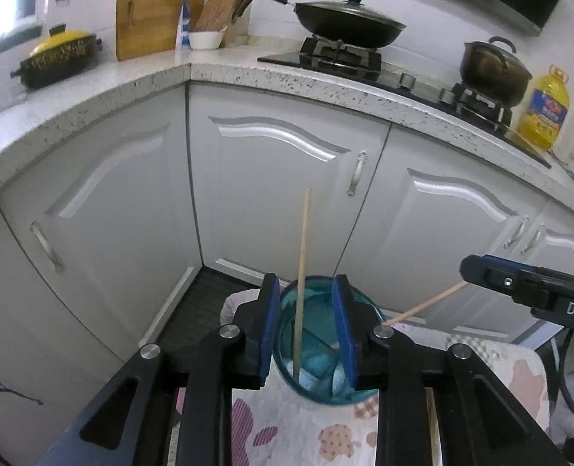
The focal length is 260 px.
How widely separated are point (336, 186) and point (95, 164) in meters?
0.49

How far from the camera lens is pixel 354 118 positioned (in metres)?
0.45

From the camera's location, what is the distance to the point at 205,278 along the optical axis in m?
0.96

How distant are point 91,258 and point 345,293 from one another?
1.613 feet

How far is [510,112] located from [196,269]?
3.941ft

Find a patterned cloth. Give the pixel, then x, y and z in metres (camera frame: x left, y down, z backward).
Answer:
(308, 445), at (-0.020, 0.251, -0.233)

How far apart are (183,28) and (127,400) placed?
92.4 cm

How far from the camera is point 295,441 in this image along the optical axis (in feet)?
0.78

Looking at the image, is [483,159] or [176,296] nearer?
[483,159]

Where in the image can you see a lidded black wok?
(350, 24)

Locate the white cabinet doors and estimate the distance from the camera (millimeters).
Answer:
[274, 181], 611 millimeters

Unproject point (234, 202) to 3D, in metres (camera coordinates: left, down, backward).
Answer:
(0.141, -0.082, -0.694)

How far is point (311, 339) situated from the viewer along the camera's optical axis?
0.799 feet

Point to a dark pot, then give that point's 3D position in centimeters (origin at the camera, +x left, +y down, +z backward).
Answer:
[495,68], at (-53.3, -42.2, -41.1)

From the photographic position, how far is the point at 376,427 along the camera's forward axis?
9.87 inches

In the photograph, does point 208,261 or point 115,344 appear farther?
point 208,261

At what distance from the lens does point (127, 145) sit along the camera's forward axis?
1.339 ft

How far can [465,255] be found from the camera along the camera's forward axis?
570 millimetres

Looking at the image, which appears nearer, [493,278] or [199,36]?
[493,278]

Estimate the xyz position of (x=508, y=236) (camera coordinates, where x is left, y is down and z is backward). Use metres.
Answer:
(-0.558, 0.018, -0.490)

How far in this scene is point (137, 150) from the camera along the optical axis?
0.44 metres
